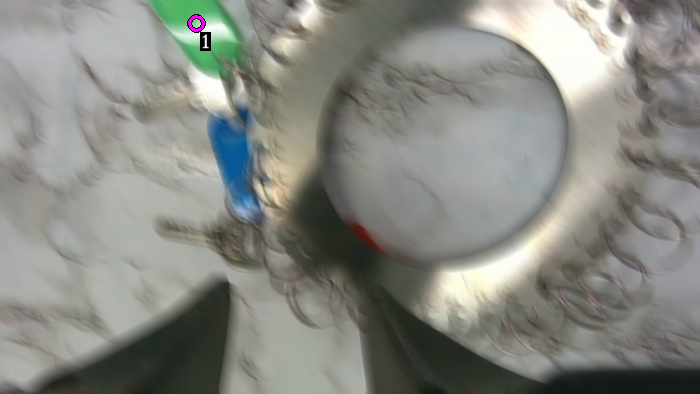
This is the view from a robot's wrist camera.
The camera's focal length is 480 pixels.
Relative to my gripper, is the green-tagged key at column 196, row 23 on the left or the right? left
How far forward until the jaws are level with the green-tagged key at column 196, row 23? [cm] 10
